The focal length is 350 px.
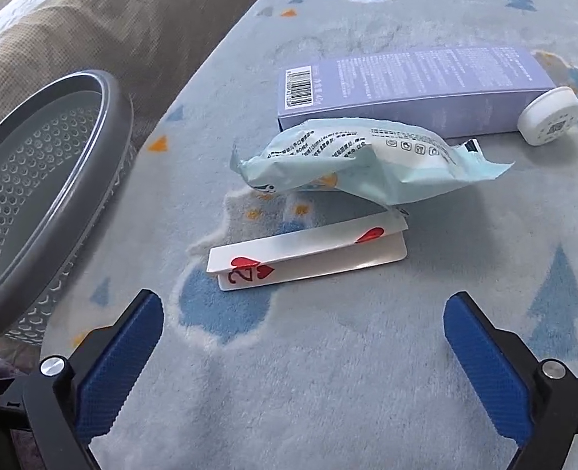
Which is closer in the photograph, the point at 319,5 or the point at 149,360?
the point at 149,360

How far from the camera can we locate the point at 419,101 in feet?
0.486

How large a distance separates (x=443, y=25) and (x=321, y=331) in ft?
0.803

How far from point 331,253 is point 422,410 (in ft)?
0.248

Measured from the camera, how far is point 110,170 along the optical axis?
0.193 meters

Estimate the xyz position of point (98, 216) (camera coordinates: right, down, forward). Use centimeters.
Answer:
(-11.4, -0.9, 18.8)

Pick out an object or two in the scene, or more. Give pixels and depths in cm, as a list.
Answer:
- blue blanket (418,384): 12.1 cm

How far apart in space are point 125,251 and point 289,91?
0.409 ft

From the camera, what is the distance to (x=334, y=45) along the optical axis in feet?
0.762

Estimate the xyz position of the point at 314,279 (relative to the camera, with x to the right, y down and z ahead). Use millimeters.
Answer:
(11, 19, 152)

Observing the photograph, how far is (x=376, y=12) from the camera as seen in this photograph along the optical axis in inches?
9.70

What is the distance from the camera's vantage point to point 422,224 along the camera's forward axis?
0.498 ft

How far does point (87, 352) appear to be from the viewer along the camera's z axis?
7.8 cm

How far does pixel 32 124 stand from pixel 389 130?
0.380 m

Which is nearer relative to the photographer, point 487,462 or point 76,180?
point 487,462

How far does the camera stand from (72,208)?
0.172 metres

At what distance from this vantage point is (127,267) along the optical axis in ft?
0.579

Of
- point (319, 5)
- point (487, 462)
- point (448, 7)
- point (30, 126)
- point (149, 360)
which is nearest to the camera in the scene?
point (487, 462)
